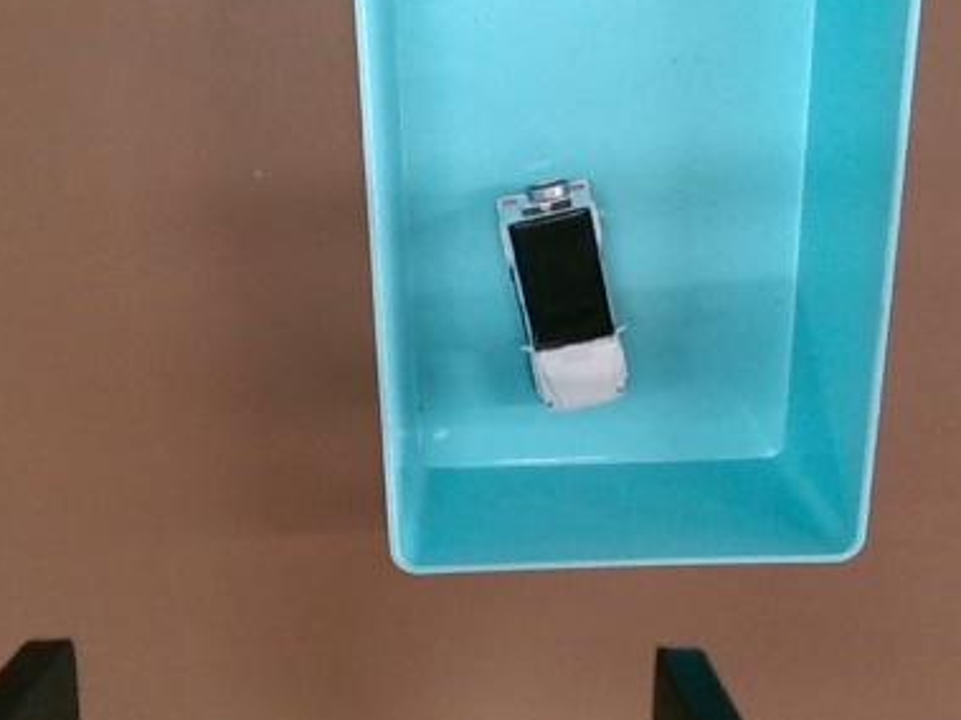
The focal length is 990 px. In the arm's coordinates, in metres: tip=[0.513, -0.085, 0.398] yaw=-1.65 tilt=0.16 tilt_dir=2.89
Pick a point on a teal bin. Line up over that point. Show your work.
Teal bin: pixel (696, 51)
Spot straight below the gripper: (432, 225)
Gap right in the image ≈ 0.141 m
Gap up in the image ≈ 0.093 m
Image right, in the arm's axes = (cos(yaw), sin(yaw)) = (cos(-1.65), sin(-1.65)) = (-0.079, -0.997)
Image up, in the arm's axes = (-sin(yaw), cos(yaw)) = (0.997, -0.079)
Move = gap right × image right + gap up × image up = 0.141 × (-0.079, -0.997) + 0.093 × (0.997, -0.079) = (0.082, -0.148) m
Target = tip + move = (0.513, -0.085) + (0.082, -0.148) = (0.595, -0.233) m
Length of the move = √(0.082² + (-0.148)²) = 0.169 m
Lined up already (within 0.02 m)? 0.169 ≥ 0.02, so no
